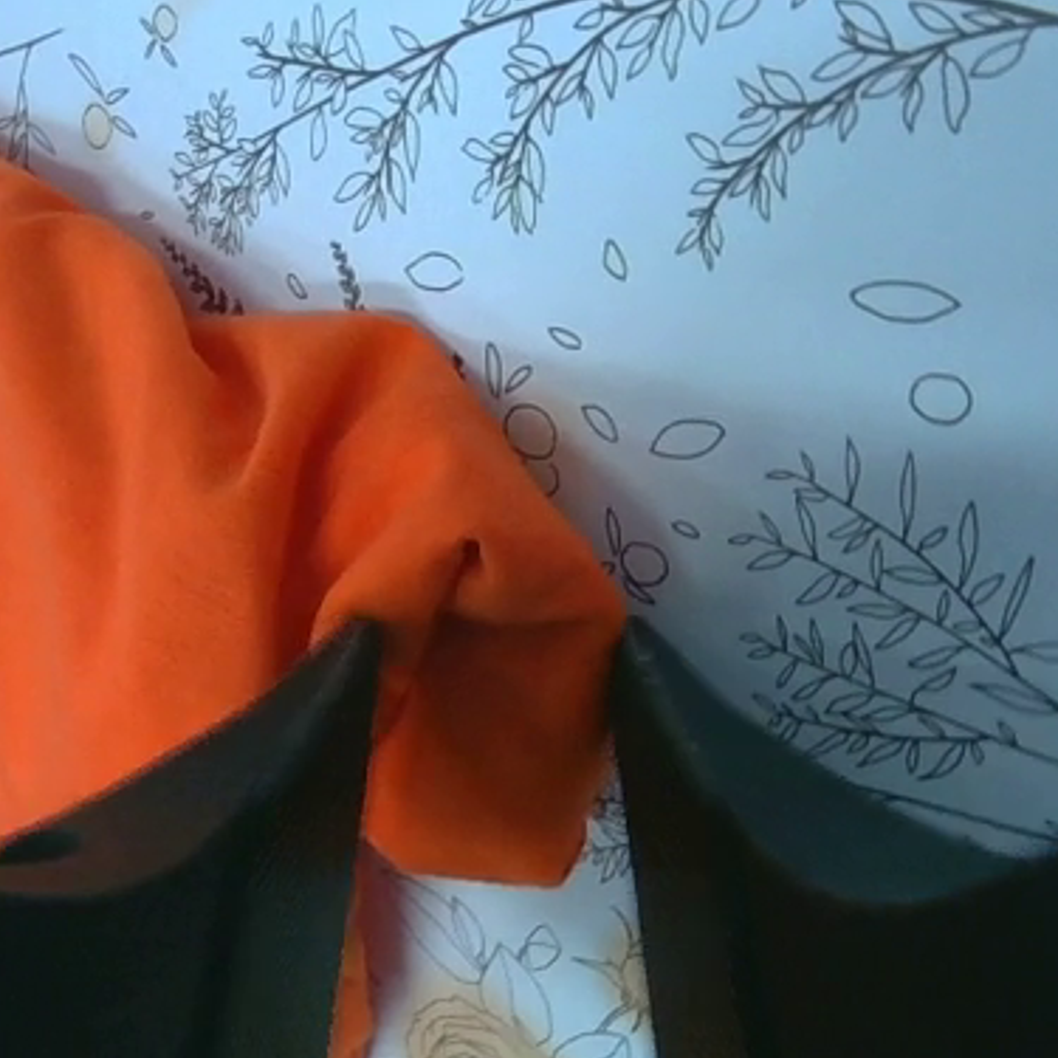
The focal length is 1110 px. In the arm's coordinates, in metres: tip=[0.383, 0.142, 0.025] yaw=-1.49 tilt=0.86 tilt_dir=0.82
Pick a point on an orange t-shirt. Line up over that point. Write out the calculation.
Orange t-shirt: pixel (23, 430)
Where the gripper would land: (492, 640)
Gap right in the picture ≈ -0.076 m
Gap up in the picture ≈ 0.022 m
Picture right, in the arm's axes = (cos(yaw), sin(yaw)) = (cos(-1.49), sin(-1.49)) = (0.081, -0.997)
Picture up, in the arm's axes = (-sin(yaw), cos(yaw)) = (0.997, 0.081)
Move = gap right · picture right + gap up · picture up = -0.076 · (0.081, -0.997) + 0.022 · (0.997, 0.081) = (0.016, 0.078) m
Target = tip + move = (0.383, 0.142) + (0.016, 0.078) = (0.399, 0.220) m
Length of the move = √(0.016² + 0.078²) = 0.080 m
Lined up before the move (within 0.02 m)? 0.080 ≥ 0.02, so no
